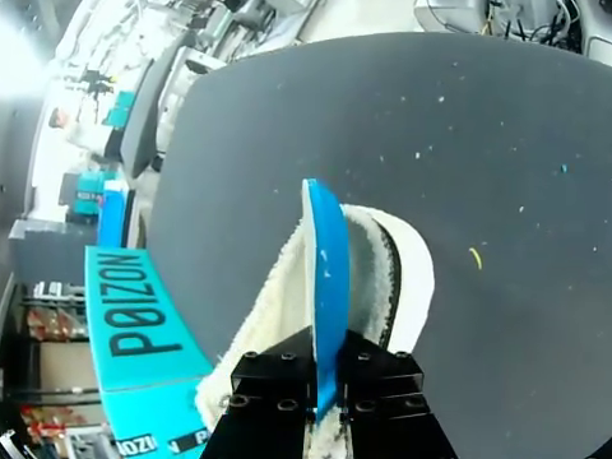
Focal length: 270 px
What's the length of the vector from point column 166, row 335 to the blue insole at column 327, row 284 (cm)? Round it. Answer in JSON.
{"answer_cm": 34}
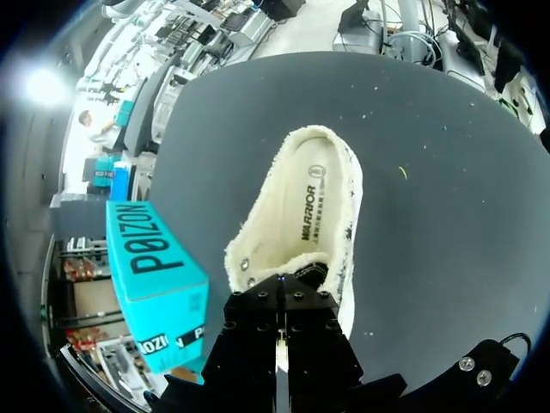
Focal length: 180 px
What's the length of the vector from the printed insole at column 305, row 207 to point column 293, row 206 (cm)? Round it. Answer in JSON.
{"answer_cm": 1}
